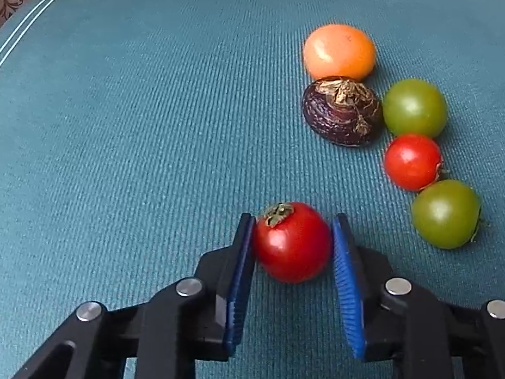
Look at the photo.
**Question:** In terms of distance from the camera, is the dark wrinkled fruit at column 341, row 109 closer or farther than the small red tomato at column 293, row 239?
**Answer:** farther

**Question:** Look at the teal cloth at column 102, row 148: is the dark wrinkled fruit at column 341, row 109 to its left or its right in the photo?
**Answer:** right

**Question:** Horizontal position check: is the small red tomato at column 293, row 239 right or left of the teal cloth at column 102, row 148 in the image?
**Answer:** right

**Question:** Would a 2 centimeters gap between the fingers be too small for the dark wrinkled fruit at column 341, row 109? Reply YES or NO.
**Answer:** YES

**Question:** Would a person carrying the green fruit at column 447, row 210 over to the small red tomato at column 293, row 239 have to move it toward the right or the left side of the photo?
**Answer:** left

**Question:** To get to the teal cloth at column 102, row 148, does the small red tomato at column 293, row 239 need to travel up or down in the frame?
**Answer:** up

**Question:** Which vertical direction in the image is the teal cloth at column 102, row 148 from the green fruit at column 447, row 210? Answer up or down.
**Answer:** up

